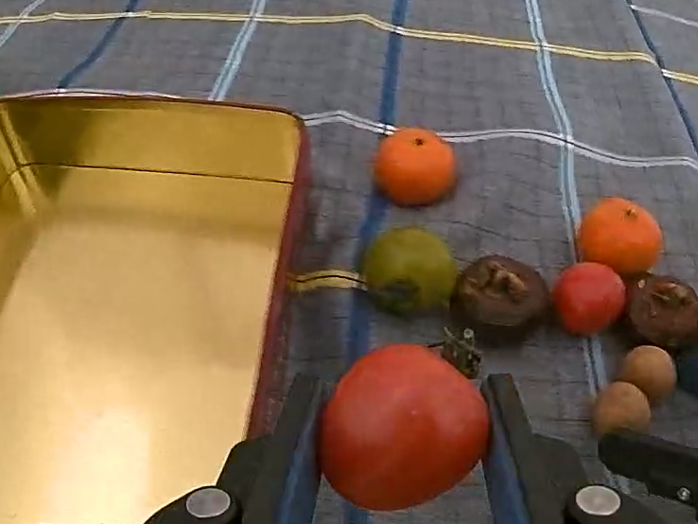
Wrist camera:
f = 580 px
Question: What's the distance from my viewpoint to the gold-lined tin located at (182, 146)?
1) 27 centimetres
2) 13 centimetres
Answer: 1)

Question: Quick check: width of the big red tomato located at (404, 425)?
1) 3 centimetres
2) 2 centimetres
Answer: 1)

Question: camera to the big red tomato located at (404, 425) distance pls
1) 15 centimetres
2) 10 centimetres
Answer: 2)

Question: Let me check the distance from the big red tomato located at (404, 425) to the gold-lined tin located at (182, 146).
1) 12 centimetres
2) 21 centimetres
Answer: 2)

